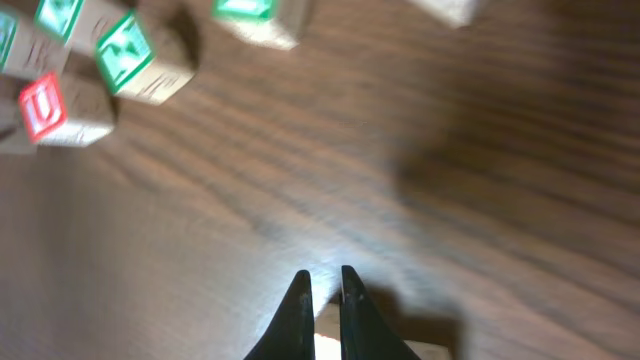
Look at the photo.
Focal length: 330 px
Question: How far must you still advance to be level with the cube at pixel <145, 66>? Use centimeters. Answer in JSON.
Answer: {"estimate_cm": 9.0}

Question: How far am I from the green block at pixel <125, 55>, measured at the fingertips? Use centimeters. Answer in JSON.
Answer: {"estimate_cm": 14.8}

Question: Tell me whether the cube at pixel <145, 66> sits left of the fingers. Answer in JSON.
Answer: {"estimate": true}

